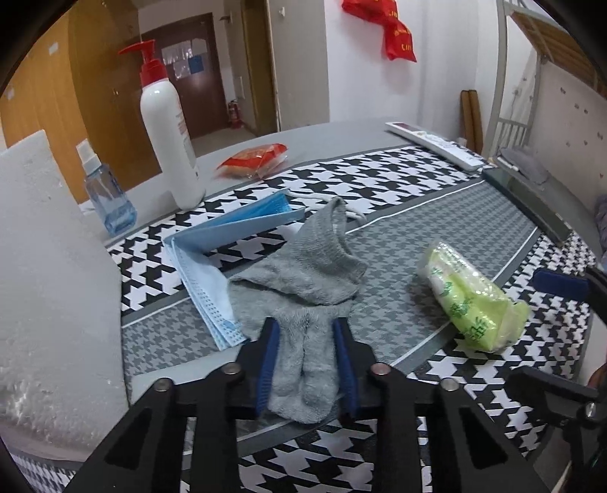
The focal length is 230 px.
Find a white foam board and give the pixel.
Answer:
[45, 284]

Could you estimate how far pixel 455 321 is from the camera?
0.11 meters

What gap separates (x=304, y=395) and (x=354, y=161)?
0.27 m

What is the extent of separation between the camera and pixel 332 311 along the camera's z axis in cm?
12.7

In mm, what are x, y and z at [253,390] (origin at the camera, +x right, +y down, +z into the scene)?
(-17, 42, 68)

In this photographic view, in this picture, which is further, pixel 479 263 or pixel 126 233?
pixel 126 233

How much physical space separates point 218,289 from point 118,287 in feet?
0.37

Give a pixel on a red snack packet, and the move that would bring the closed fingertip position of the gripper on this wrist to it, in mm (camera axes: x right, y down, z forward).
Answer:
(254,159), offset (-58, -155, 117)

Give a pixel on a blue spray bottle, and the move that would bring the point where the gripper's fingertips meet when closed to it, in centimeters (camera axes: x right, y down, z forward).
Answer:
(110, 197), offset (-22.8, -11.3, 6.4)

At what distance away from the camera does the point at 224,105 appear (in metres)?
2.76

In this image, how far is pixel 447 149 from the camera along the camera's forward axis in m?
0.27

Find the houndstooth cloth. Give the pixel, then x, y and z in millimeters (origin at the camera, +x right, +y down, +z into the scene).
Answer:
(379, 177), at (85, -98, 244)

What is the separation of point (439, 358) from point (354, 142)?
1.050 ft

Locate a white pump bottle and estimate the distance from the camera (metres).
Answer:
(170, 144), 0.172 metres

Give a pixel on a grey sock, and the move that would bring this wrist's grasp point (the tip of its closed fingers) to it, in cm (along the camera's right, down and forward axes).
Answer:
(303, 281), offset (-0.1, -2.5, 0.5)

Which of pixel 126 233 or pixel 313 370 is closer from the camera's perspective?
pixel 313 370

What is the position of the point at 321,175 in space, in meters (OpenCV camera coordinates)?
(0.018, -0.100, 0.251)

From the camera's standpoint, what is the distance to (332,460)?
8.4 cm

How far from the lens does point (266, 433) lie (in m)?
0.10

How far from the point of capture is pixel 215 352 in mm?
127

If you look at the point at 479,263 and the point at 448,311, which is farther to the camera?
the point at 479,263

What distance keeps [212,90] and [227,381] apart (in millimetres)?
3776

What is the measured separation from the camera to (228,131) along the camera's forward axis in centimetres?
290.0
